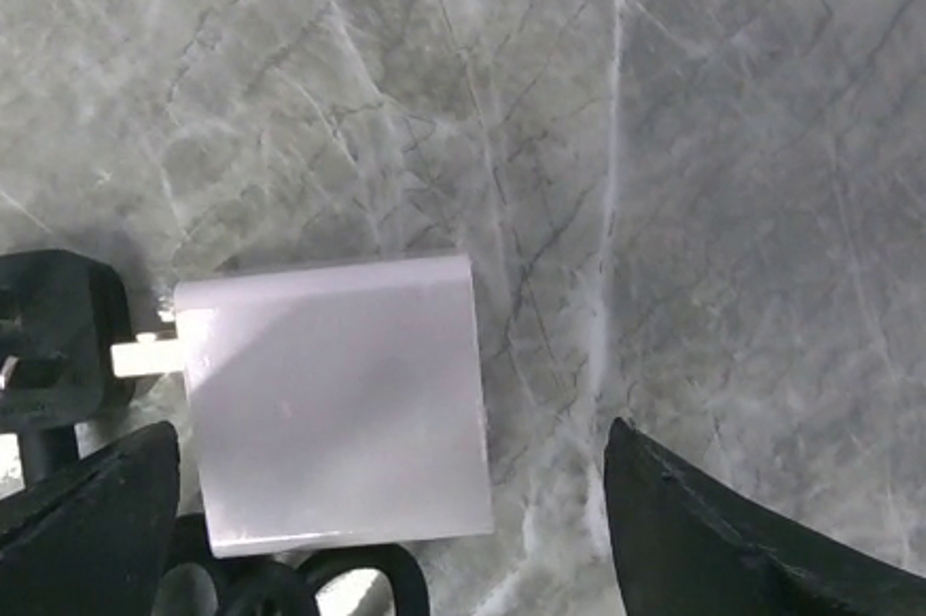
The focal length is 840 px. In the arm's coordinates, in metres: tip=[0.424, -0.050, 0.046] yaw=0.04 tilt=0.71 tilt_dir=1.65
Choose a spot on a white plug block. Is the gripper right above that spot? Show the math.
White plug block: pixel (331, 379)
Going straight down, the gripper lands at: (388, 441)
Offset right in the image ~ -0.011 m
Offset up in the image ~ 0.011 m
Image right, in the arm's axes = (cos(yaw), sin(yaw)) = (cos(0.04), sin(0.04)) = (0.999, 0.040)
Image up, in the arm's axes = (-sin(yaw), cos(yaw)) = (-0.040, 0.999)
Move = offset right * image right + offset up * image up = -0.011 * (0.999, 0.040) + 0.011 * (-0.040, 0.999) = (-0.011, 0.011) m
Goal = tip + move = (0.424, -0.050) + (-0.011, 0.011) = (0.413, -0.039) m
Distance to move = sqrt((-0.011)**2 + 0.011**2) = 0.016 m
Lined up (within 0.02 m)? 0.016 < 0.02, so yes
